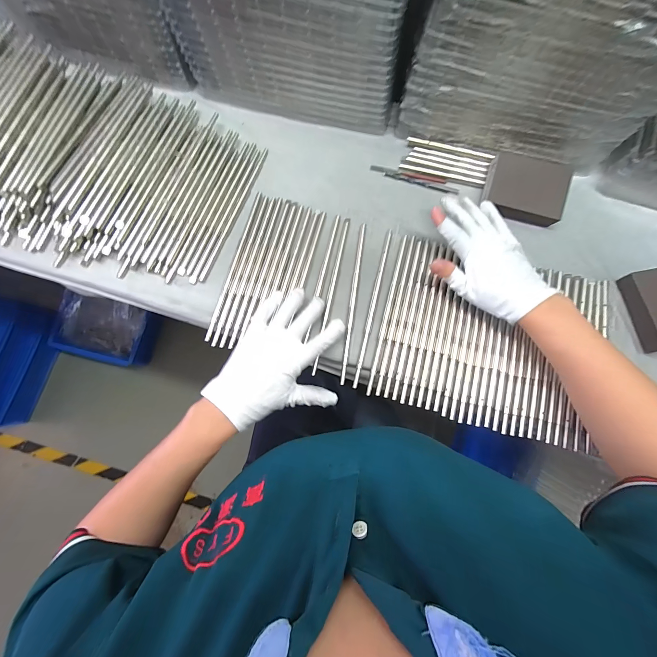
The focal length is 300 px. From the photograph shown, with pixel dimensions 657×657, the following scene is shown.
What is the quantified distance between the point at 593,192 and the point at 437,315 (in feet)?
0.942

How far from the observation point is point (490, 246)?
1.123 feet

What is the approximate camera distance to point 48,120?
380 millimetres

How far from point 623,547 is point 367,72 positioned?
49.8 cm

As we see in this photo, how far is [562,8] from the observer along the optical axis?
0.893 ft

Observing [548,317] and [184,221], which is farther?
[184,221]

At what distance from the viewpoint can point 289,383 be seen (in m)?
0.330

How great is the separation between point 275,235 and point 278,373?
190mm

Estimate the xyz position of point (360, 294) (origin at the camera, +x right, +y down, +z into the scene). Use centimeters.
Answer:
(4.1, -4.4, 38.2)

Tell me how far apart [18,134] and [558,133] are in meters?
0.676

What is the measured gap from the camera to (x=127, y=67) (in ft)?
1.394

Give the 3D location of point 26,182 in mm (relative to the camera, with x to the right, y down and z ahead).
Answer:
(-378, -183, 371)

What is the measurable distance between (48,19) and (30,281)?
2.651 ft

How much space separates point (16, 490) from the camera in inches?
53.27

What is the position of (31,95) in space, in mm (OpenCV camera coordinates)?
(-376, -294, 375)

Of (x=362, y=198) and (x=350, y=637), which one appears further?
(x=362, y=198)

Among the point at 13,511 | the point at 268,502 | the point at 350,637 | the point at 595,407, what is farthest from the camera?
the point at 13,511

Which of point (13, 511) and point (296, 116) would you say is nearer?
point (296, 116)

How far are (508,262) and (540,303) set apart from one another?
2.25 inches

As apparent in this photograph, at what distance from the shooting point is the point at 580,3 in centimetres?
26.6

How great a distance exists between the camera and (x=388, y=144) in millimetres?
429

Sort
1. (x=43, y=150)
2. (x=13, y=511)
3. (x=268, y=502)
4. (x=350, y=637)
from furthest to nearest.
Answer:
(x=13, y=511) > (x=43, y=150) > (x=268, y=502) > (x=350, y=637)

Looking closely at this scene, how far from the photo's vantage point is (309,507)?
0.674 feet
